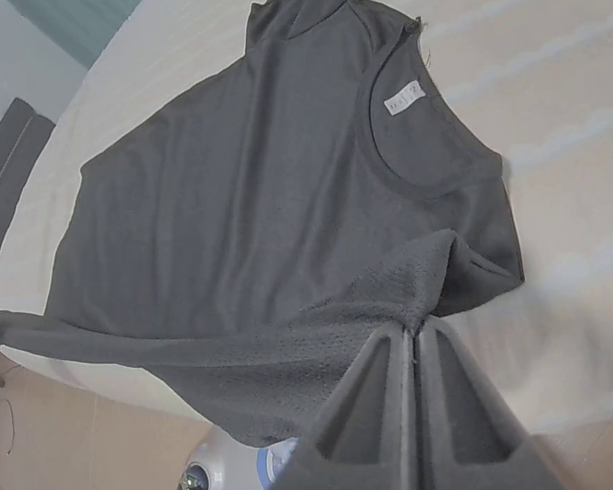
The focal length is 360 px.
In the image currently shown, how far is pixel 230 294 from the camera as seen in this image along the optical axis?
29.9cm

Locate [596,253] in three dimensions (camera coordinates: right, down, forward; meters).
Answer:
(0.144, 0.013, 0.149)

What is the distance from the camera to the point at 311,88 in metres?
0.331

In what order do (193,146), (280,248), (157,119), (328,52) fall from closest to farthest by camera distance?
(280,248)
(328,52)
(193,146)
(157,119)

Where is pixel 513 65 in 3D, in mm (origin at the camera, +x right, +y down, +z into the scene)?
(147, -125, 208)

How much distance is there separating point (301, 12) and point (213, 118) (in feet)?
0.544

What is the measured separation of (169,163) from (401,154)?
1.002 feet

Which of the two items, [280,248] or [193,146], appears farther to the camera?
[193,146]

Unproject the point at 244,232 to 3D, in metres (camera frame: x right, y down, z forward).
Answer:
(-0.052, -0.009, 0.313)

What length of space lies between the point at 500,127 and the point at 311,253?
15.7 cm

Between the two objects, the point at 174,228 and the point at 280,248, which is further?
the point at 174,228

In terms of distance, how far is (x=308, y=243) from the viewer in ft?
0.878

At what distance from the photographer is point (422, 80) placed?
0.831ft

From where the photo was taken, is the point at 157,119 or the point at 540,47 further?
the point at 157,119

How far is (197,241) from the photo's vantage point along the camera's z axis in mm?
347

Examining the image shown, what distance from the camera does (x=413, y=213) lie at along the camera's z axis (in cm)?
22.2

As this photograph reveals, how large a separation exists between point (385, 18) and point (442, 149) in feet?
0.570

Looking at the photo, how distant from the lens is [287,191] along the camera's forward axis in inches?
11.80

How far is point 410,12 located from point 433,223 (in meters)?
0.226

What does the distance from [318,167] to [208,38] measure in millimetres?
438

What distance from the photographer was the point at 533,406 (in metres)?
0.163

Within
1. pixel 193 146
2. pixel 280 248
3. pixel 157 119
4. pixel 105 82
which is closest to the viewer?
pixel 280 248

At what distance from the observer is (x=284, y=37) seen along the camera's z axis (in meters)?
0.396
